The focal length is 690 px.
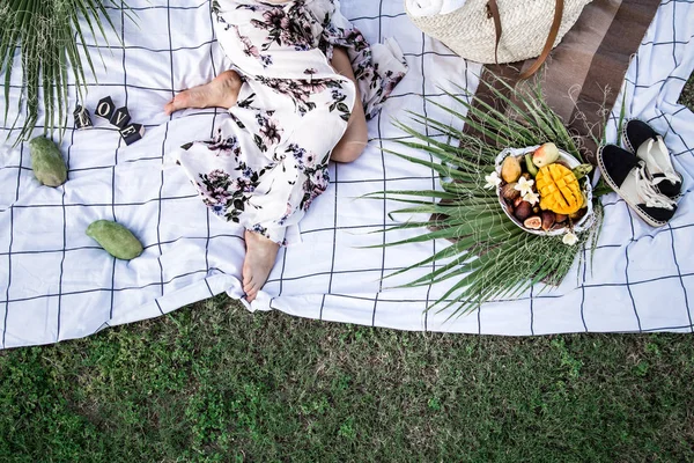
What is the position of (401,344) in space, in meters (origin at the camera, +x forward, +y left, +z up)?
(2.69, -0.21, -0.44)

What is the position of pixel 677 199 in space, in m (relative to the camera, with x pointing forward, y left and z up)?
(2.60, -1.24, 0.12)

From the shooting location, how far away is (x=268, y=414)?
8.75 ft

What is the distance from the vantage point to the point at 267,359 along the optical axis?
2717mm

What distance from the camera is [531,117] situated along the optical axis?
2707 mm

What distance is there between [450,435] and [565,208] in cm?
96

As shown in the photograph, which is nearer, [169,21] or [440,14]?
[440,14]

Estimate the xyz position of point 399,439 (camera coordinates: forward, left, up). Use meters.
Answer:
(2.63, -0.20, -0.79)

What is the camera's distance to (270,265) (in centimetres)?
270

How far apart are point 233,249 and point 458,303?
2.95 ft

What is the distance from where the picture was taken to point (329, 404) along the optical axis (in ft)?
8.79

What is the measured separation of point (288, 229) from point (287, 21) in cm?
79

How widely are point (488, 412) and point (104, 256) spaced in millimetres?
1605

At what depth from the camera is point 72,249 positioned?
2.72m

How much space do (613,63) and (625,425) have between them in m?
1.40

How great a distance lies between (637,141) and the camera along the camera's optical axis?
8.71 ft

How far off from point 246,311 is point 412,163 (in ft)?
2.89

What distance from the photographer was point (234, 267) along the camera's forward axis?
269 cm

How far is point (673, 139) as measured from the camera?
8.91 feet
